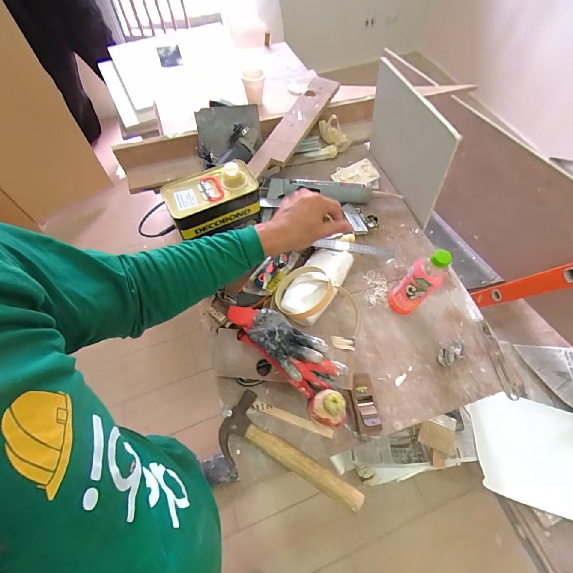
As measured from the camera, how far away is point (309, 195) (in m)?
0.502

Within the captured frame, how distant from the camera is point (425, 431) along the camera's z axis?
3.589 ft

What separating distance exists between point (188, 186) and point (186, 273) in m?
0.233

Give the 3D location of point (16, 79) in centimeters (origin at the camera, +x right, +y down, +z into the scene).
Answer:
(-110.1, -84.7, 132.9)

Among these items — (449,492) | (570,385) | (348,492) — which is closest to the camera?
(348,492)

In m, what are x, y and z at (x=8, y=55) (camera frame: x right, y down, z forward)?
(-1.095, -0.911, 1.281)

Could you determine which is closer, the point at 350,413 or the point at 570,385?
the point at 350,413

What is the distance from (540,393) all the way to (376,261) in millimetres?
1122

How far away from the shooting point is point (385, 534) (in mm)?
1161

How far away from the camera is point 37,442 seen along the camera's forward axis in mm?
200

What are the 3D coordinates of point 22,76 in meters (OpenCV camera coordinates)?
(-1.078, -0.858, 1.326)

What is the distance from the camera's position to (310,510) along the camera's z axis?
3.908 ft

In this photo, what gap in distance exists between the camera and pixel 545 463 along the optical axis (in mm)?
1277

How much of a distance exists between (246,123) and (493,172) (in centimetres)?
104.8

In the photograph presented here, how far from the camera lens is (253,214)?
2.108 feet

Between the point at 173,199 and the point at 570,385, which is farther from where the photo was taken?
the point at 570,385

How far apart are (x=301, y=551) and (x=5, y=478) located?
1.295 metres

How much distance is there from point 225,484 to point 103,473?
3.892ft

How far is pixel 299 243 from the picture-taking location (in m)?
0.505

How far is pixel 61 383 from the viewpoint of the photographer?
23.8 centimetres

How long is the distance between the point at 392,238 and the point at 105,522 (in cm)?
81.1

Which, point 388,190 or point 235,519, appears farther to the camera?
point 235,519

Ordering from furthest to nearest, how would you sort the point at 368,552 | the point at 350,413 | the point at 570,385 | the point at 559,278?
the point at 570,385 > the point at 368,552 > the point at 559,278 > the point at 350,413
